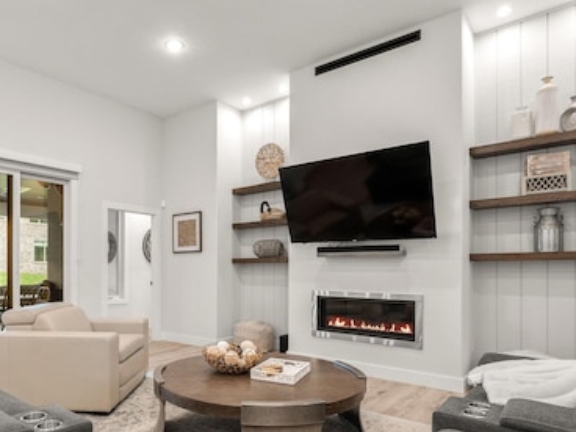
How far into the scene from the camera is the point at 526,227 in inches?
163

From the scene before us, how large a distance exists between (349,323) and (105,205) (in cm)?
326

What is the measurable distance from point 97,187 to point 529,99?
4559mm

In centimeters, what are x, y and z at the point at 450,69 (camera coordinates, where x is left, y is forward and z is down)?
(-133, 413, -123)

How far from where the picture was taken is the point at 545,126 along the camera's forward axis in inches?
156

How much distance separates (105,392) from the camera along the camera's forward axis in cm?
269

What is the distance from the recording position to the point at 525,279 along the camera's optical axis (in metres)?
4.11

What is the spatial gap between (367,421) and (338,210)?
6.82ft

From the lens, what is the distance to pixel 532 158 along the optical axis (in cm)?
408

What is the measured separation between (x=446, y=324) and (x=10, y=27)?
475 centimetres

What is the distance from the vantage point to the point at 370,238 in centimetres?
425

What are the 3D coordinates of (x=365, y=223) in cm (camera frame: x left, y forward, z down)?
(-70, 429, 9)

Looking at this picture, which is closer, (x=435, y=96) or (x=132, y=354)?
(x=132, y=354)

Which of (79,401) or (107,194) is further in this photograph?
(107,194)

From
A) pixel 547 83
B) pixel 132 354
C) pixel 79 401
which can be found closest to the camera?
pixel 79 401

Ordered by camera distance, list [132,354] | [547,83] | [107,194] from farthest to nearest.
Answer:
[107,194] → [547,83] → [132,354]

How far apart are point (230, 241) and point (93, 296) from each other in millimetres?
1913

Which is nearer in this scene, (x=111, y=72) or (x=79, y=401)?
(x=79, y=401)

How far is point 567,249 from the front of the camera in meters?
3.98

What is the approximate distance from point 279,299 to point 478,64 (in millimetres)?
3183

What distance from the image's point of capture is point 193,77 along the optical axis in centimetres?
497

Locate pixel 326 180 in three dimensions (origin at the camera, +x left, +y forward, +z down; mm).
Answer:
(-339, 4476, -333)

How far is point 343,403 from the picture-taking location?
223 centimetres
